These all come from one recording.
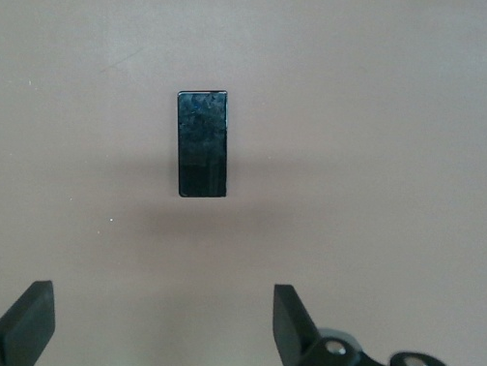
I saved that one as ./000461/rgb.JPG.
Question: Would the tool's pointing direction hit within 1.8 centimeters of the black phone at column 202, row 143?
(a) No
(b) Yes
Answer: (a) No

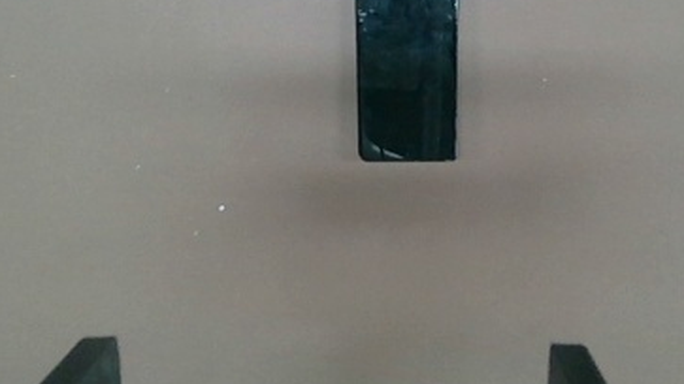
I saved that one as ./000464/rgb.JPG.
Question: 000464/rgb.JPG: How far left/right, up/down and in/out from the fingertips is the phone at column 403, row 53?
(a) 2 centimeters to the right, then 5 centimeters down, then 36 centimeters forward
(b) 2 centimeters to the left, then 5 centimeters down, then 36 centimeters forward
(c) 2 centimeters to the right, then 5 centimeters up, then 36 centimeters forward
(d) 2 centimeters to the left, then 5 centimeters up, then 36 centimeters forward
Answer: (c) 2 centimeters to the right, then 5 centimeters up, then 36 centimeters forward

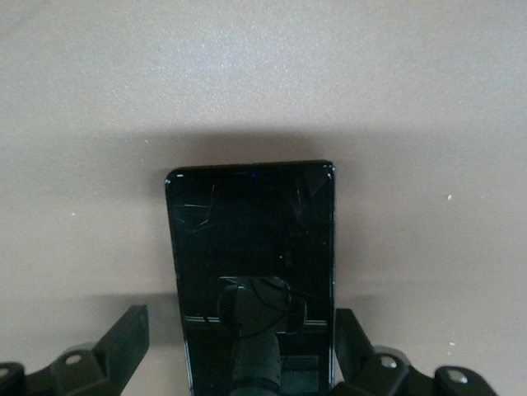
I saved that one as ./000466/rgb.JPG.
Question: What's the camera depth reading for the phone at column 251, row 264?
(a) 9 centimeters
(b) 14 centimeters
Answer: (b) 14 centimeters

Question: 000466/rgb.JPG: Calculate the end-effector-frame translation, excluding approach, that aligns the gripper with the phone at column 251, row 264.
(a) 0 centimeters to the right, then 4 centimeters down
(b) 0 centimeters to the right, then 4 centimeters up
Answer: (b) 0 centimeters to the right, then 4 centimeters up

